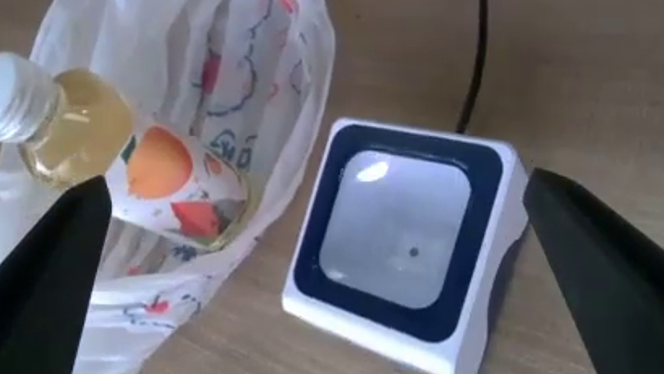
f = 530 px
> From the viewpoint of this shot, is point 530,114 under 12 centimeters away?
Nope.
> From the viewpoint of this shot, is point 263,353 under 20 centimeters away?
Nope.
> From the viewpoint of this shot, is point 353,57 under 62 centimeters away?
Yep.
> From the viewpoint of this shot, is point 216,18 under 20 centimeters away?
Nope.
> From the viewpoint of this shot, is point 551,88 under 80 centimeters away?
Yep.
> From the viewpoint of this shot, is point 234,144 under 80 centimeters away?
Yep.
